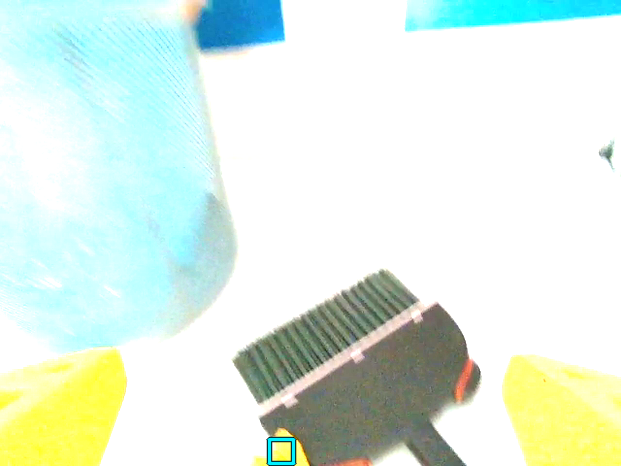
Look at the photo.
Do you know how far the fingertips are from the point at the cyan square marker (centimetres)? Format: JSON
{"estimate_cm": 15.8}
